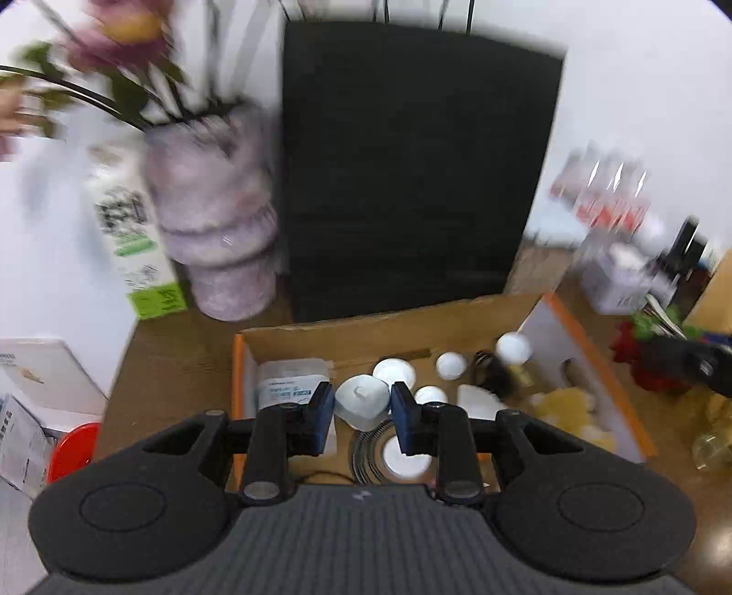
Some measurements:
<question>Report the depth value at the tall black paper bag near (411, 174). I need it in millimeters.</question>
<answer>291 mm</answer>
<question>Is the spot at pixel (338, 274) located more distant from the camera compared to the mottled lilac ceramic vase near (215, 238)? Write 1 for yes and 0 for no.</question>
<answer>1</answer>
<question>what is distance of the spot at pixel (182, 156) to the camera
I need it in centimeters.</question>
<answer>23.7 cm</answer>
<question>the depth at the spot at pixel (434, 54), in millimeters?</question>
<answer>218 mm</answer>
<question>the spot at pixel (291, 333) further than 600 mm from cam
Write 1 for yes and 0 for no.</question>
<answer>0</answer>
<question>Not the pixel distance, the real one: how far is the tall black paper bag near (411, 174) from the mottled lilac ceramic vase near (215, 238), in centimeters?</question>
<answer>19.1 cm</answer>
